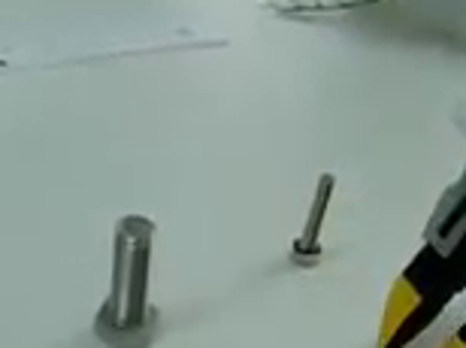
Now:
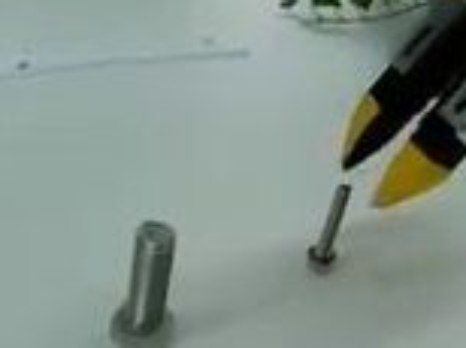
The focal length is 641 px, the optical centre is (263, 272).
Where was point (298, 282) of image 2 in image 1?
[282, 275]
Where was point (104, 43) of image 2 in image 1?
[83, 39]
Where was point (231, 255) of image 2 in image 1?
[213, 248]
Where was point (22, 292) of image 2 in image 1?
[6, 292]
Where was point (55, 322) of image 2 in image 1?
[40, 321]
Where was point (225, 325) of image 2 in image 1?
[209, 319]
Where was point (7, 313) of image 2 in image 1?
out of view
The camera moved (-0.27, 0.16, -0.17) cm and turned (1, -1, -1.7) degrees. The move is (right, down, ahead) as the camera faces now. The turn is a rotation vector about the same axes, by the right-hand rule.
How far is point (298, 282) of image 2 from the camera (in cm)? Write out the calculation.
In image 1: (282, 275)
Lens distortion: small
Without the rotation = (282, 275) rotated by (-1, 1, 1.7) degrees = (293, 287)
Disparity in x = 293 - 298 = -5 px, too small to triangulate
Depth ≈ 38.9 cm
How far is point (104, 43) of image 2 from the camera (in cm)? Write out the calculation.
In image 1: (83, 39)
Lens distortion: too large to triangulate
Depth ≈ 62.1 cm
